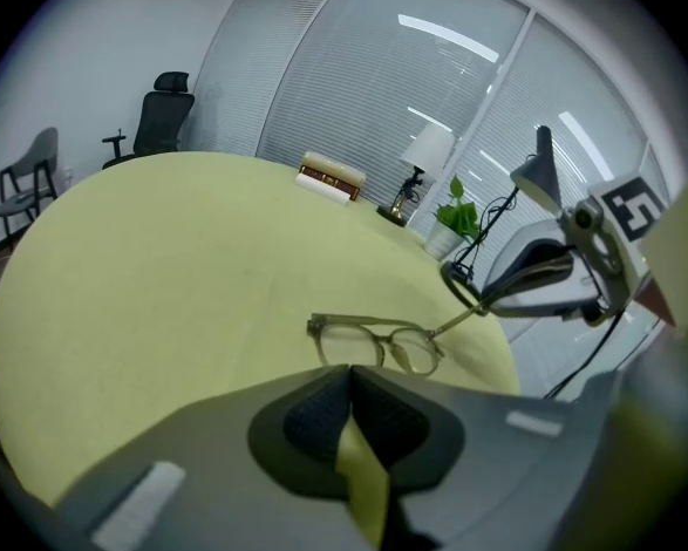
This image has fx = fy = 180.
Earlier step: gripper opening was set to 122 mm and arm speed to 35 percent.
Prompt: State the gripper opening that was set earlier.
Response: The gripper opening was set to 122 mm.

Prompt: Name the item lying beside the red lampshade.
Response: No red lampshade; the lampshades are white and dark.

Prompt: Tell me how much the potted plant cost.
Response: Can't tell from a photo.

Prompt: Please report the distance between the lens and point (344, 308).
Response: About 17.3 cm

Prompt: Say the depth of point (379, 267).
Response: About 27.5 cm

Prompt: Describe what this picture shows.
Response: A gripper's view of a round table with a yellow-green top, holding eyeglasses, lamps, a potted plant and a few books, with office chairs and window blinds behind.

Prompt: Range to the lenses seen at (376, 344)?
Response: About 15.5 cm

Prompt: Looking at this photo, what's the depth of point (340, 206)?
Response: About 46.2 cm

